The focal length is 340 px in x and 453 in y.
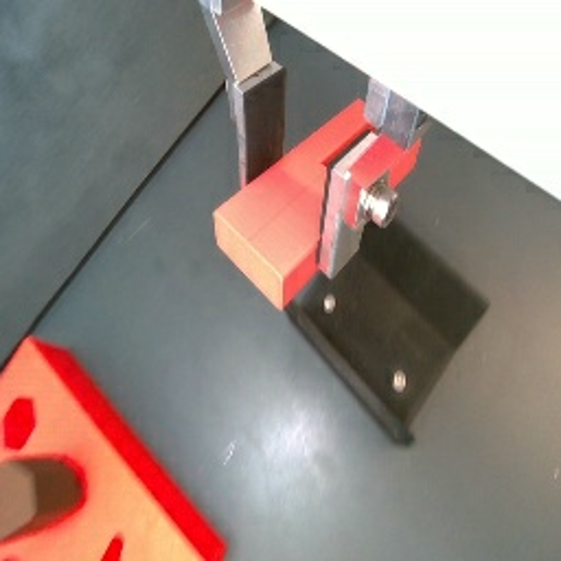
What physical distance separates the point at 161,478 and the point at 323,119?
1.011 feet

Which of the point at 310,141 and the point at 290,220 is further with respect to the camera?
the point at 310,141

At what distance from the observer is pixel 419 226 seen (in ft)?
1.044

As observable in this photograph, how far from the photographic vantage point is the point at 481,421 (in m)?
0.270

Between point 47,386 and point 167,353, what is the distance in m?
0.105

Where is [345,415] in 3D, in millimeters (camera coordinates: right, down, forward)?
(61, 85, 293)

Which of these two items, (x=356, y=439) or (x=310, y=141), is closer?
(x=310, y=141)

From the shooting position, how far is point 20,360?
0.313m

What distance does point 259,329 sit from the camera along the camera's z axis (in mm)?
326

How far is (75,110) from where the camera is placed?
0.349 meters

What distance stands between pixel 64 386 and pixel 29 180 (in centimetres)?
16.8

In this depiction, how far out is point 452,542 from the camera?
25.5cm

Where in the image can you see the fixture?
[404,331]

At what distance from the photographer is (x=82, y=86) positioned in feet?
1.137

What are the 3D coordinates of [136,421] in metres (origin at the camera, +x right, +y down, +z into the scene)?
(-0.132, 0.101, 0.330)

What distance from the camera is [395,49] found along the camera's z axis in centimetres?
7.3

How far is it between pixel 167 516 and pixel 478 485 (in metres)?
0.238
